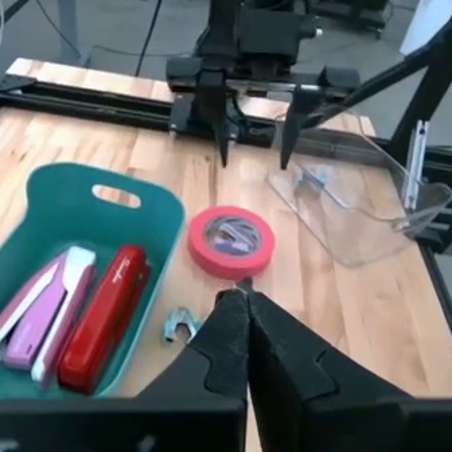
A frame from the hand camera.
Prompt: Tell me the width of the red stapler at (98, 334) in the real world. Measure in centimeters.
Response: A gripper closing on the red stapler at (98, 334) needs an opening of about 4.8cm.

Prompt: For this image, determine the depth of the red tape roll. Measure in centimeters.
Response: The red tape roll is at a depth of 57.6cm.

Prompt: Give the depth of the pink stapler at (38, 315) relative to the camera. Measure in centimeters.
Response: Looking through the camera, the pink stapler at (38, 315) is about 45.7cm away.

